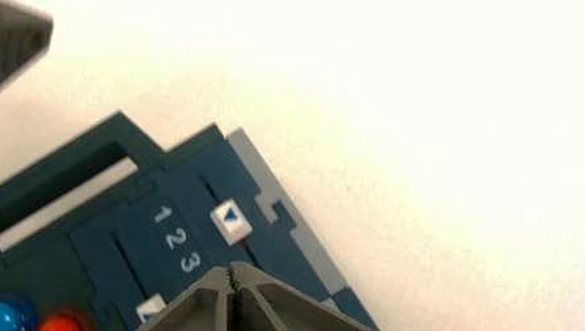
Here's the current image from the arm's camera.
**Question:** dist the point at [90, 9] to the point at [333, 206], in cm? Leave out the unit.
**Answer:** 24.7

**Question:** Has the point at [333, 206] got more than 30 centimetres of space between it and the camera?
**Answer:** Yes

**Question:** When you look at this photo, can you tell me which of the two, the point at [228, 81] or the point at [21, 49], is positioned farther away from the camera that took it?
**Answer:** point at [228, 81]

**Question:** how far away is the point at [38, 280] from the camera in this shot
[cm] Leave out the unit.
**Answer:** 27.5

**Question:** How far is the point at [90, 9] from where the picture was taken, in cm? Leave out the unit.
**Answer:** 43.2

